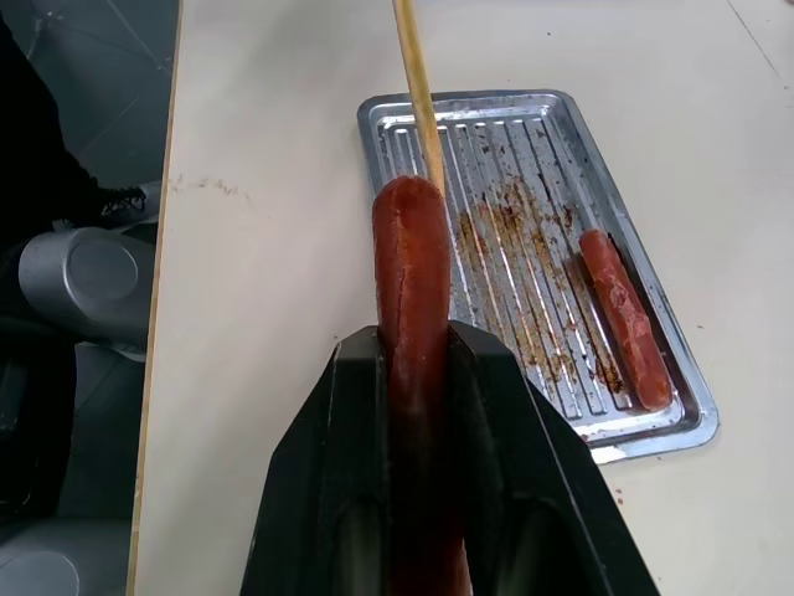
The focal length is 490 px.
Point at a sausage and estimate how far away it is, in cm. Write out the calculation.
Location: (629, 323)
Edges: (592, 230), (662, 408)
Span in pixels = sqrt((662 - 592)**2 + (408 - 230)**2) = 191 px
Physical span ~ 9.1 cm
Distance from the camera = focal length * physical span / span in pixels = 490 * 9.1 / 191 = 23.3 cm
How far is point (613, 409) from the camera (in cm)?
22.1
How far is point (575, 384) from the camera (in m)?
0.226
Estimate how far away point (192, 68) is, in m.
0.322
